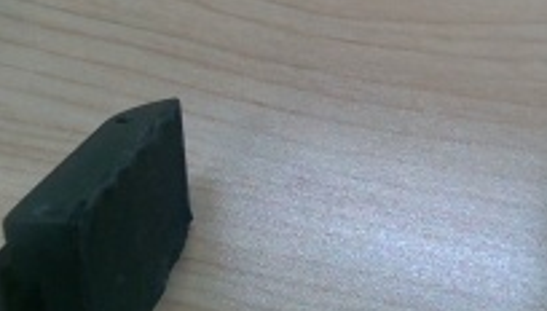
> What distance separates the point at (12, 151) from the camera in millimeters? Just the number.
120
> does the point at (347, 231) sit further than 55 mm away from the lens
Yes.
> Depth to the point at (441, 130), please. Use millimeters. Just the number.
111
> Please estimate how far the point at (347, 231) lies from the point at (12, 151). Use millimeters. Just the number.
67
